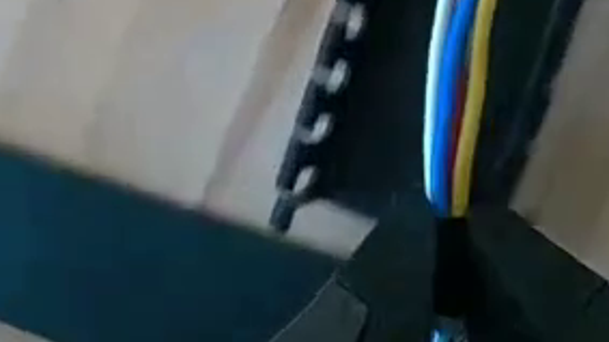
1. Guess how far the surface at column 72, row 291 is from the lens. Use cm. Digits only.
23.8
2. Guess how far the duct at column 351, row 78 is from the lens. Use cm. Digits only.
20.2
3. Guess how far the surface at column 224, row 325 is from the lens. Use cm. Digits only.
22.4
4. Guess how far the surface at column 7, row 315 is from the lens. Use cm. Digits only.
24.7
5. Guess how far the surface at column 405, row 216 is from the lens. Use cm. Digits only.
9.3
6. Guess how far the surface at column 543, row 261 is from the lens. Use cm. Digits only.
7.7
